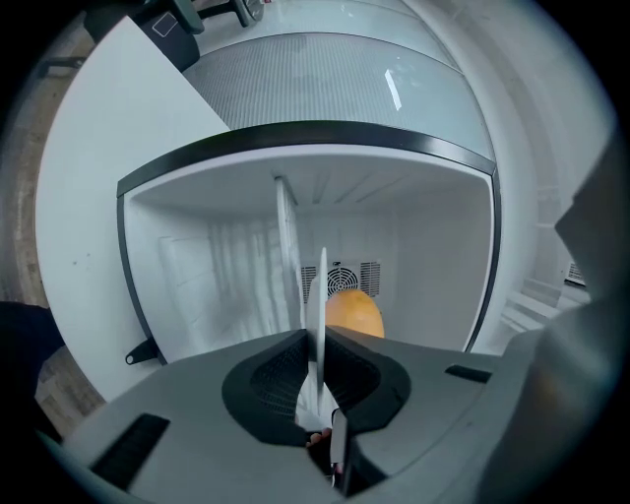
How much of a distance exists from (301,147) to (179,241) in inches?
8.03

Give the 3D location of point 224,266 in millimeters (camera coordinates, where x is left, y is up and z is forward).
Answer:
(181, -29, 272)

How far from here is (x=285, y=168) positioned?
0.107 m

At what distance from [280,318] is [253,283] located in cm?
10.1

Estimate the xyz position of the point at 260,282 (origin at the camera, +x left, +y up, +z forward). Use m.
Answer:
(0.116, -0.064, 0.302)

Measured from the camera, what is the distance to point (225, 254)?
0.898 feet

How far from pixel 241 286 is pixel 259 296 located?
44 mm

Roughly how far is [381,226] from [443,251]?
5.59 inches

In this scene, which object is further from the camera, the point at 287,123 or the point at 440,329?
the point at 440,329

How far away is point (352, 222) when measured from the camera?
300 millimetres

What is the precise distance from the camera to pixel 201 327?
18.9 centimetres

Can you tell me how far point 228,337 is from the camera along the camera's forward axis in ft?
0.847

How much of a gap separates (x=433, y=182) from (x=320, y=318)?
0.574 ft

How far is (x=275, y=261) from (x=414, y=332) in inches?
12.60

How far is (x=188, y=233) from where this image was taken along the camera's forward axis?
0.182 meters

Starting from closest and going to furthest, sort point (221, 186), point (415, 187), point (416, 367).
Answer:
point (416, 367)
point (221, 186)
point (415, 187)

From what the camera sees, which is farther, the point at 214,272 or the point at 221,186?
the point at 214,272

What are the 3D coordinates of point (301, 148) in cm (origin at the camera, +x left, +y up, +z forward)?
(0.9, 6.9, 8.7)

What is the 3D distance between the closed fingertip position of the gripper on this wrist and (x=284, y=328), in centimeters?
26.4

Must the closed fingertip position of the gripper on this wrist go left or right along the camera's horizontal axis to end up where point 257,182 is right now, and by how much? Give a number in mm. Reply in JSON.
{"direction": "left", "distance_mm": 62}

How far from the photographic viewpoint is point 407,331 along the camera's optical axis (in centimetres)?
26.8

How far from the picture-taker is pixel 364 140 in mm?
87

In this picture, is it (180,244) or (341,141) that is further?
(180,244)

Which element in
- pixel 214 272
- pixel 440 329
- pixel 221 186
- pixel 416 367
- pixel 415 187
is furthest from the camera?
pixel 214 272

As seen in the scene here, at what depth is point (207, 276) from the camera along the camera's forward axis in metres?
0.223

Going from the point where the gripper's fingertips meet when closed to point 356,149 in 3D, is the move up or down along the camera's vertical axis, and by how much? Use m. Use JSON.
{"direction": "up", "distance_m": 0.125}

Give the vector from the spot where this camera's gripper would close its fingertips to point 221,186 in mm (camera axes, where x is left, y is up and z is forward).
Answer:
(96, 115, 10)
